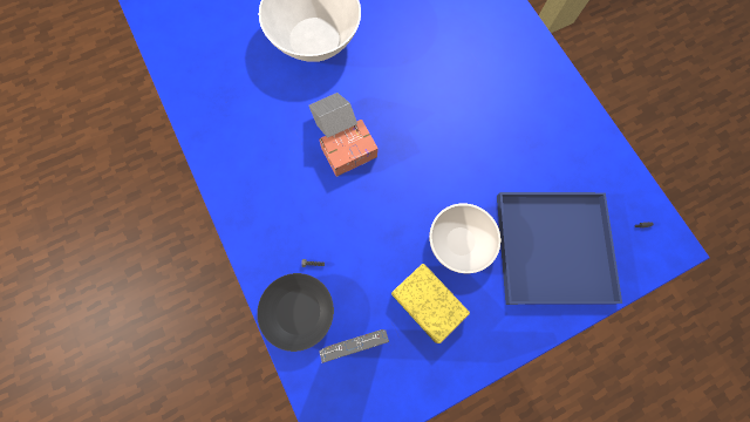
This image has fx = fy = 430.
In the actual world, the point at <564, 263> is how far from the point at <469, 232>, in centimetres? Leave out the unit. 18
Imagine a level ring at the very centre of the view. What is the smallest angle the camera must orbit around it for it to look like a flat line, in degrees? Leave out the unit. 75
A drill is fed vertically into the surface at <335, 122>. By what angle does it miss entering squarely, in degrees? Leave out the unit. 48
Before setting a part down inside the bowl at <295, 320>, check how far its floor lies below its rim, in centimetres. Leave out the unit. 3
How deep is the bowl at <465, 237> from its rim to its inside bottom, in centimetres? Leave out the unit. 3
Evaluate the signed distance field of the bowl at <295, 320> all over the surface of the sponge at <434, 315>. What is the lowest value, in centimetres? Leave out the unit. 10
